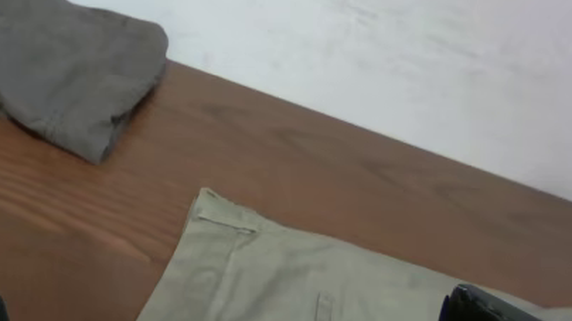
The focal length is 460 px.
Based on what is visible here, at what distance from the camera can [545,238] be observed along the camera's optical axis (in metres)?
0.58

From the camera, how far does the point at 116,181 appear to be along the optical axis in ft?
1.19

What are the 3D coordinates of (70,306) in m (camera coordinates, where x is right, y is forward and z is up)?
(-0.128, 0.259, -0.086)

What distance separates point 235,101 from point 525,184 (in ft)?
1.39

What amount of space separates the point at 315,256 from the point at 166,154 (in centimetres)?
16.2

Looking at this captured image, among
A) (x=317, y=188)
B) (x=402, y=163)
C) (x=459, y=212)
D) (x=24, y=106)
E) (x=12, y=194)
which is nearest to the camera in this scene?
(x=12, y=194)

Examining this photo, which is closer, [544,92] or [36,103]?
[36,103]

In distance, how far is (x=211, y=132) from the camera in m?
0.48

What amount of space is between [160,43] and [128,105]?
144 millimetres

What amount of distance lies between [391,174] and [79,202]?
360 millimetres

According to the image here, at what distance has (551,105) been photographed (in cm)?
62.1

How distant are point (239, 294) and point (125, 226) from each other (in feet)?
0.32

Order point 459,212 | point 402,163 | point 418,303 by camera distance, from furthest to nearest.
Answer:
point 402,163 > point 459,212 > point 418,303

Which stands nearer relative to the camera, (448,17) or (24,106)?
(24,106)

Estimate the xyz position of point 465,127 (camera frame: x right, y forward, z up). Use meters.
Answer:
(0.233, 0.639, 0.043)

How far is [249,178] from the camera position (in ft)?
1.45

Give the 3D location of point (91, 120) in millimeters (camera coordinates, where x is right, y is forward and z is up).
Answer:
(-161, 362, 33)

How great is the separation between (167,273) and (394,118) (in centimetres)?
41.6

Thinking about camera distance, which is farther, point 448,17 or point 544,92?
point 544,92

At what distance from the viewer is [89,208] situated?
32.7 cm

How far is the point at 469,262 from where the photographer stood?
0.47 metres

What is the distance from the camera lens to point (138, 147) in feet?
1.35

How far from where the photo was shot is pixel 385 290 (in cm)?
38.4
